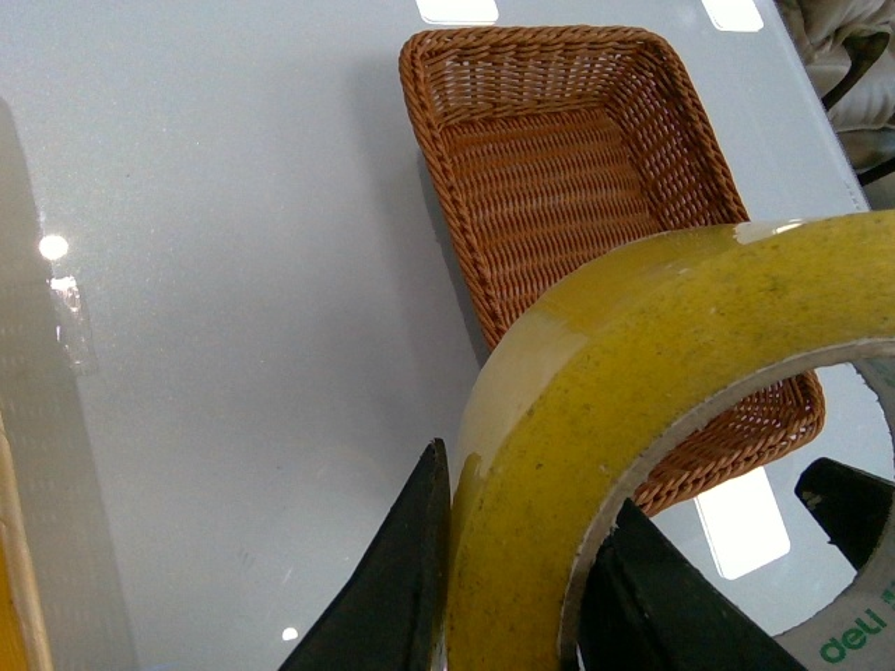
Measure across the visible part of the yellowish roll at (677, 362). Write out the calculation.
True span: about 6.4 cm
Edge pixels: (449, 577), (832, 218)
Apparent span = sqrt((832 - 449)^2 + (577 - 218)^2) = 525 px
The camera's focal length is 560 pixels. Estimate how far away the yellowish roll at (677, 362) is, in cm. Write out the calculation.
Depth = focal length * true span / apparent span = 560 * 6.4 / 525 = 6.8 cm
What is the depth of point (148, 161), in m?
0.356
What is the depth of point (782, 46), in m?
0.634
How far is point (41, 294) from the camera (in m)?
0.313
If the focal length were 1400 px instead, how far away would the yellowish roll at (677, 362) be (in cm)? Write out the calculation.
Depth = focal length * true span / apparent span = 1400 * 6.4 / 525 = 17.1 cm
